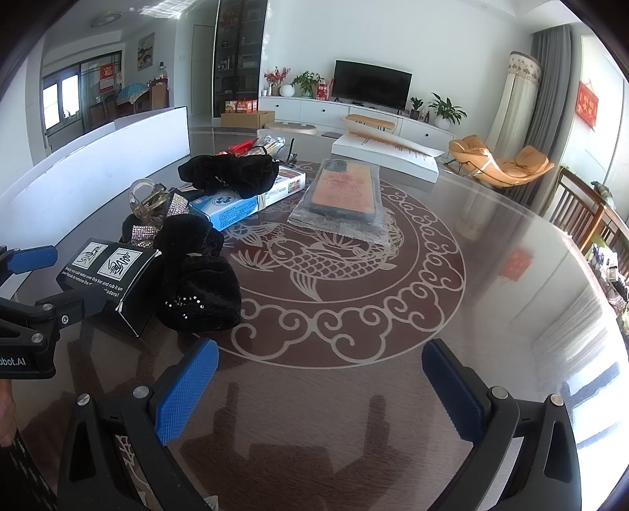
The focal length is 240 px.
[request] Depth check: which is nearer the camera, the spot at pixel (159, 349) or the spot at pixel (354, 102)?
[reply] Pretty sure it's the spot at pixel (159, 349).
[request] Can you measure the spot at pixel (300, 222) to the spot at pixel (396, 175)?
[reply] Straight line: 25.1 cm.
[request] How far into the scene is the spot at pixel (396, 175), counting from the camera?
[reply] Somewhere near 38.5 cm.
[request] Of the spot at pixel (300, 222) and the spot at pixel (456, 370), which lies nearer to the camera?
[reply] The spot at pixel (456, 370), it seems.
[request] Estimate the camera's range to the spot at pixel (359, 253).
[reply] Depth: 21.9 cm.
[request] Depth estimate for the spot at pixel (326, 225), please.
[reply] It's about 23.3 cm away.
